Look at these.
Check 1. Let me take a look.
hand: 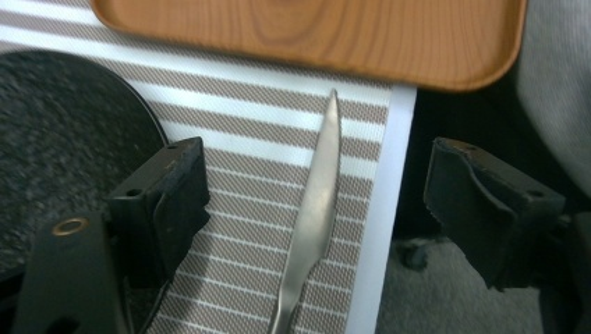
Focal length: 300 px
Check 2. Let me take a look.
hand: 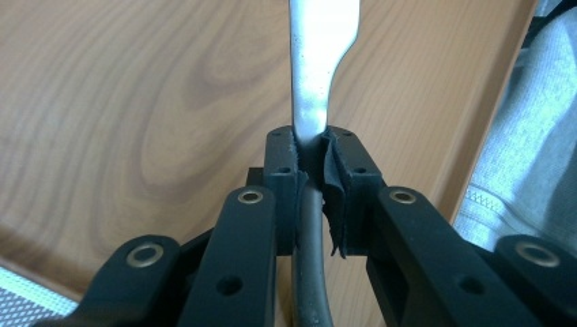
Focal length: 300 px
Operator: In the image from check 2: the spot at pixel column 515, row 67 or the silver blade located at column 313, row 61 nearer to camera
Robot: the silver blade located at column 313, row 61
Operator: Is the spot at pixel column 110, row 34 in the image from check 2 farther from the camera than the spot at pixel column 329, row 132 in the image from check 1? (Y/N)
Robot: N
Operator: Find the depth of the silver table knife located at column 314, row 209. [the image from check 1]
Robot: about 17.3 cm
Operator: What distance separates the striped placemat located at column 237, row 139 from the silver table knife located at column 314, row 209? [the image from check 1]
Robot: about 6.4 cm
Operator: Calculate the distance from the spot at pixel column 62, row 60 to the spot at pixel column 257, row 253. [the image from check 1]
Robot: about 16.9 cm
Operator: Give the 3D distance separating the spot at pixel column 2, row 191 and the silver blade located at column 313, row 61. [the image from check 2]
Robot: about 12.9 cm
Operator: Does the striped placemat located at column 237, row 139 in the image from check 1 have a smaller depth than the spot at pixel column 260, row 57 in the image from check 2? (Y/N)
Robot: N
